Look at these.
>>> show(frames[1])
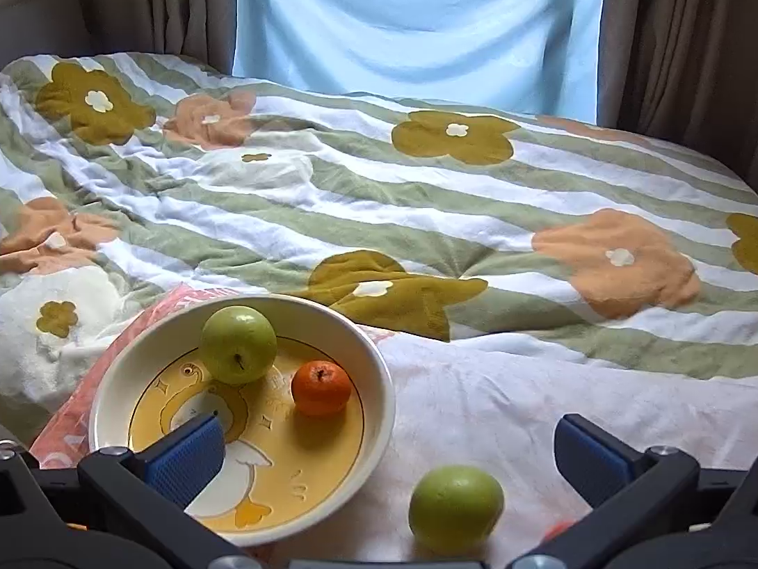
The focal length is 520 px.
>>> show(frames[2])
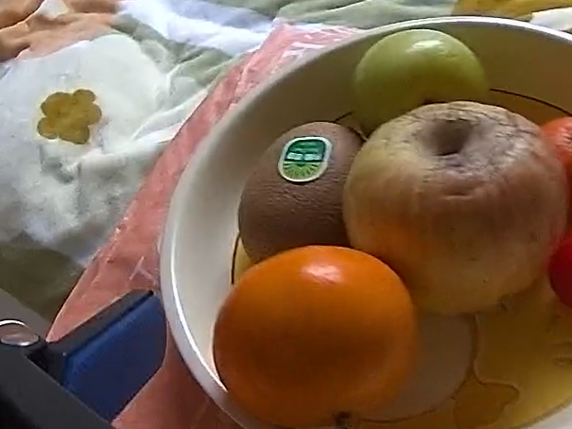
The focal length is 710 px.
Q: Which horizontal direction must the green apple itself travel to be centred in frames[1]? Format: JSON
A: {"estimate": "right"}
